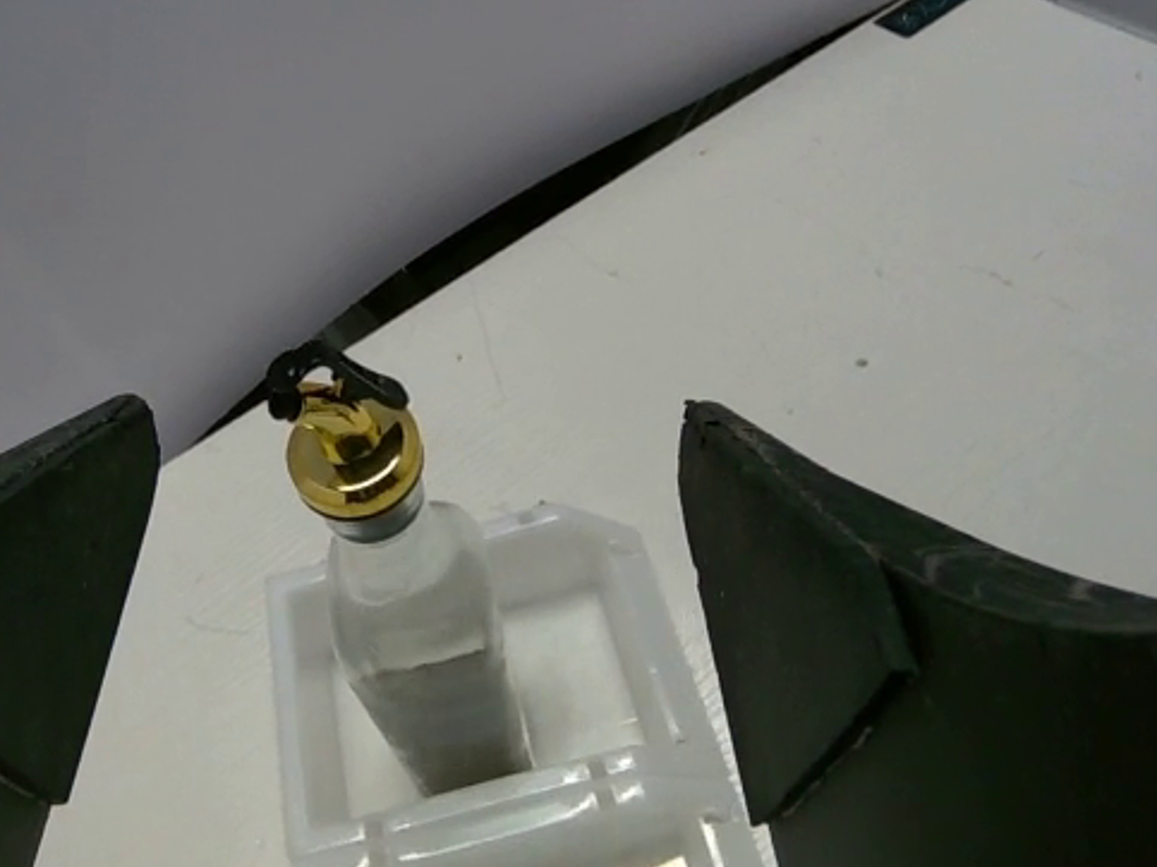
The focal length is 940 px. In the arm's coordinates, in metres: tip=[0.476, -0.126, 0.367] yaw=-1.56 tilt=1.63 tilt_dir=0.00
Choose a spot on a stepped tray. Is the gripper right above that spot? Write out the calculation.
Stepped tray: pixel (640, 652)
Spot straight below the gripper: (537, 849)
Offset right in the picture ≈ 0.049 m
Offset up in the picture ≈ 0.084 m
Picture right, in the arm's axes = (cos(yaw), sin(yaw)) = (cos(-1.56), sin(-1.56)) = (0.011, -1.000)
Picture up, in the arm's axes = (-sin(yaw), cos(yaw)) = (1.000, 0.011)
Move = offset right × picture right + offset up × picture up = 0.049 × (0.011, -1.000) + 0.084 × (1.000, 0.011) = (0.085, -0.048) m
New position = tip + move = (0.476, -0.126) + (0.085, -0.048) = (0.561, -0.174) m
Distance to move = √(0.085² + (-0.048)²) = 0.098 m
Lined up (within 0.02 m)? 0.098 ≥ 0.02, so no
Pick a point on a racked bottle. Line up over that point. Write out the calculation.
Racked bottle: pixel (415, 652)
Spot straight below the gripper: (537, 849)
Offset right in the picture ≈ -0.031 m
Offset up in the picture ≈ 0.036 m
Picture right, in the arm's axes = (cos(yaw), sin(yaw)) = (cos(-1.56), sin(-1.56)) = (0.011, -1.000)
Picture up, in the arm's axes = (-sin(yaw), cos(yaw)) = (1.000, 0.011)
Move = offset right × picture right + offset up × picture up = -0.031 × (0.011, -1.000) + 0.036 × (1.000, 0.011) = (0.036, 0.031) m
New position = tip + move = (0.476, -0.126) + (0.036, 0.031) = (0.512, -0.095) m
Distance to move = √(0.036² + 0.031²) = 0.048 m
Lined up already (within 0.02 m)? 0.048 ≥ 0.02, so no
